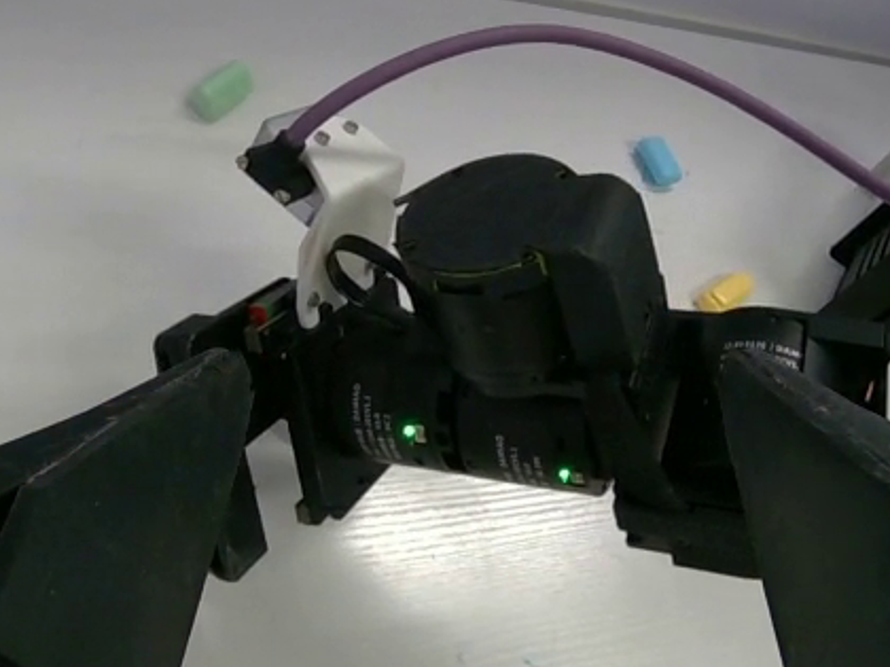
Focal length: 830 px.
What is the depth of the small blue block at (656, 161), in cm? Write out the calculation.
Real size ≈ 4.4 cm
Edges: (644, 137), (669, 187)
Size in the image = sqrt((669 - 644)^2 + (187 - 137)^2) = 56 px
Distance = focal length * real size / size in the image = 830 * 4.4 / 56 = 65.2 cm
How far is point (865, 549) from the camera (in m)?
0.088
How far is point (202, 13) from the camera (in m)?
0.563
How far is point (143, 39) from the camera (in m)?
0.531
